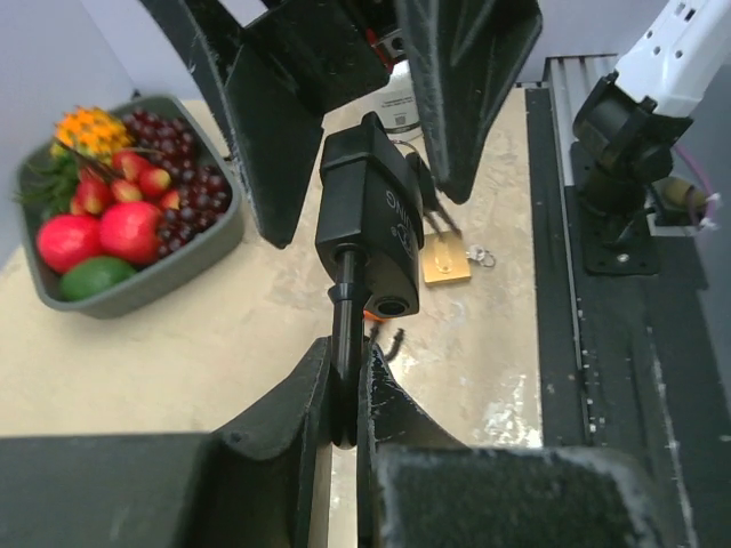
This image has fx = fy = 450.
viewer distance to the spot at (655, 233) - 47.8 centimeters
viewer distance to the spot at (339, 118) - 68.0 centimeters
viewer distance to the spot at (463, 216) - 54.0 centimeters
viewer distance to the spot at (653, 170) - 40.6 centimeters
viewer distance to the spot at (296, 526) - 6.0 centimeters
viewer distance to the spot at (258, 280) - 53.3 centimeters
